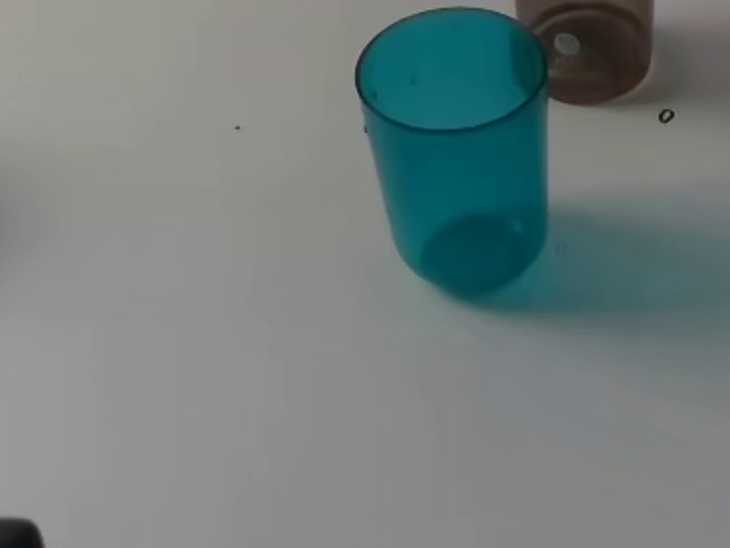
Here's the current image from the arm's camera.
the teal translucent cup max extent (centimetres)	11
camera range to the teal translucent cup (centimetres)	44
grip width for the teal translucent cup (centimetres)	6
